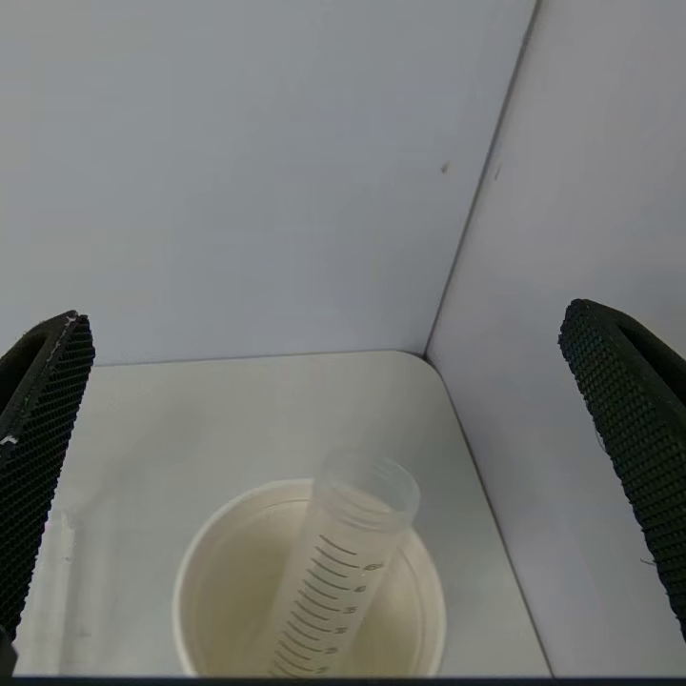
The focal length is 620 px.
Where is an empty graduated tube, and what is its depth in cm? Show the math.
Location: (346, 563)
Edges: (291, 554), (380, 584)
Size in the image = √((380 − 291)² + (584 − 554)²) = 94 px
Real size ≈ 2.9 cm
Distance = focal length × real size ÷ size in the image = 620 × 2.9 ÷ 94 = 19.1 cm
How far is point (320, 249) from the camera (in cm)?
30.5
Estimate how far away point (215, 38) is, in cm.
22.6
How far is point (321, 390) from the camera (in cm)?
34.8
